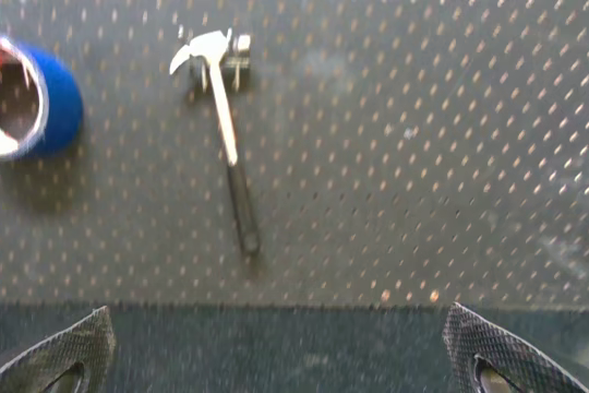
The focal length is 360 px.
whats the distance to the blue tape roll at x=7, y=97 from the gripper fingers
A) 34.6 cm
B) 61.7 cm
A

How far left or right should I steer the arm to line up with the hammer at x=223, y=123?
A) right by 5.4 cm
B) left by 5.4 cm
B

How far in the gripper's pointing direction does the hammer at x=223, y=123 lie beyond the fingertips?
A) 50.6 cm
B) 23.2 cm
B

